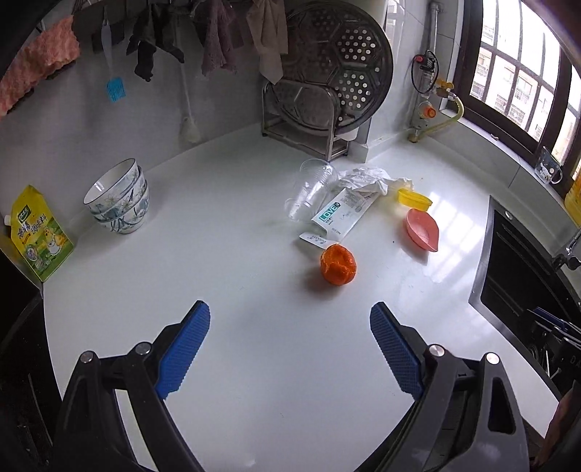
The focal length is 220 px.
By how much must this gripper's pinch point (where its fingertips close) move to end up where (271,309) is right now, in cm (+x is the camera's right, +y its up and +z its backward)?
(-2.1, -4.3, -12.2)

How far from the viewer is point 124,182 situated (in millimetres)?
251

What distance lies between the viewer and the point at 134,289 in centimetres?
25.5

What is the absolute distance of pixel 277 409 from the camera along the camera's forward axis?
0.592ft

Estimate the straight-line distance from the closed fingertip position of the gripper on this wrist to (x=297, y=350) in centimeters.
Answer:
12.3

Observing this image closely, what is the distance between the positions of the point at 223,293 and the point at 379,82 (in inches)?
16.18

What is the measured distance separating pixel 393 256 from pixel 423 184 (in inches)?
9.81

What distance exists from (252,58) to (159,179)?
344mm

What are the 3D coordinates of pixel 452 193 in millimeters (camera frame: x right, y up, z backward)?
(394, 122, -426)

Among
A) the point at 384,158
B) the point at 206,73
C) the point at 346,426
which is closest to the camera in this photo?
the point at 346,426

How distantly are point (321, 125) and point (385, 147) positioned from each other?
0.707ft

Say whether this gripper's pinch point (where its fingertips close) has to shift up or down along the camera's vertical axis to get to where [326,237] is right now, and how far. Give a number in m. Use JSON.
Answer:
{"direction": "up", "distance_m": 0.043}

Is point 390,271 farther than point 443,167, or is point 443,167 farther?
point 443,167

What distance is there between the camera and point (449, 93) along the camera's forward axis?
1.277ft

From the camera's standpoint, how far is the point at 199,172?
431 mm

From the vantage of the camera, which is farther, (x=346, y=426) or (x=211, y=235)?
(x=211, y=235)

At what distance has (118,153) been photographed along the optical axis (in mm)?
309

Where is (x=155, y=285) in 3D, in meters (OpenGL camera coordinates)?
(-0.186, -0.058, -0.263)

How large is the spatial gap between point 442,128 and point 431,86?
14.5 centimetres

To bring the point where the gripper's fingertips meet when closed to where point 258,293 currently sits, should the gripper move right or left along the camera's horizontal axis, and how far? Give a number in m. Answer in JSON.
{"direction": "left", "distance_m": 0.038}

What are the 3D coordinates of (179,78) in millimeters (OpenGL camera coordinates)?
(-214, 318, -302)

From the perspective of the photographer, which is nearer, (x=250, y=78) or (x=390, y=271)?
(x=390, y=271)

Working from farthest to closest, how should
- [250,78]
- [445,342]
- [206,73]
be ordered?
[250,78], [206,73], [445,342]

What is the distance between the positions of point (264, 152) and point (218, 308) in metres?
0.372

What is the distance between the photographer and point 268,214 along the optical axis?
0.351 m

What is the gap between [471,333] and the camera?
0.220 meters

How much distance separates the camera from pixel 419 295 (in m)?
0.264
